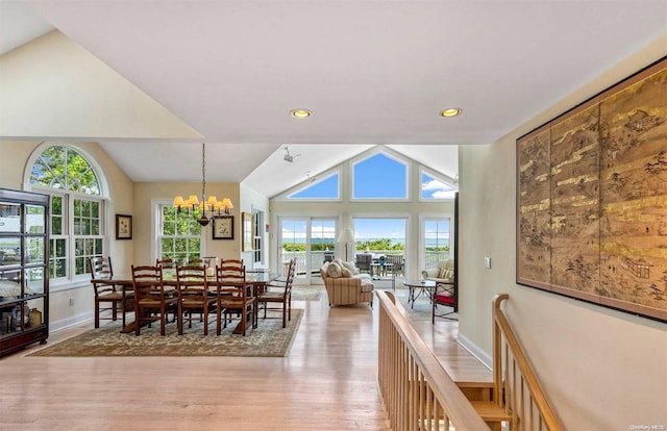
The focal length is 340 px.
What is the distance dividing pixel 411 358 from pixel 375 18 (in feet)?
5.82

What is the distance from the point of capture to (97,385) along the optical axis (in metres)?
3.08

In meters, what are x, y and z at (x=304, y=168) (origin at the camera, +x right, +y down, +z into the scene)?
(-0.66, -1.10, 7.85)

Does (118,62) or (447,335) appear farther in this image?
(447,335)

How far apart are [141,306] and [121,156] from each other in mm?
3023

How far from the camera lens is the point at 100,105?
3.19 metres

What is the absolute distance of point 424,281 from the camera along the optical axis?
6414 mm

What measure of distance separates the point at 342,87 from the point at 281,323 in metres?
3.95

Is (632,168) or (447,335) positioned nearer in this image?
(632,168)

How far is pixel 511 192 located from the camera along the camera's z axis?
3004 mm

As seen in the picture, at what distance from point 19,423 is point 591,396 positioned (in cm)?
391

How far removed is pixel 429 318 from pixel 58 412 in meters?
4.81

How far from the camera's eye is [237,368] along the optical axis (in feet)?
11.4

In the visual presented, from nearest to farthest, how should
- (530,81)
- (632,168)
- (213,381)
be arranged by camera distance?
(632,168), (530,81), (213,381)

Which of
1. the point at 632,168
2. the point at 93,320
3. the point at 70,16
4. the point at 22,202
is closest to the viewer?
the point at 70,16

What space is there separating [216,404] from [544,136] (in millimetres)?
3288

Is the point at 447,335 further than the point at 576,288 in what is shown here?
Yes

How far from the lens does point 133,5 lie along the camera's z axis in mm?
1331

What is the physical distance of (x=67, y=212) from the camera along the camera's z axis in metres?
5.32

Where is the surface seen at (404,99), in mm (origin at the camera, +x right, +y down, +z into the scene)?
(480, -782, 2277)

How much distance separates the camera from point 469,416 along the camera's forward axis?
108cm

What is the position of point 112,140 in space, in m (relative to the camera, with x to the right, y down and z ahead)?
(-2.16, -0.74, 3.30)

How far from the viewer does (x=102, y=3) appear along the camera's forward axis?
132 cm
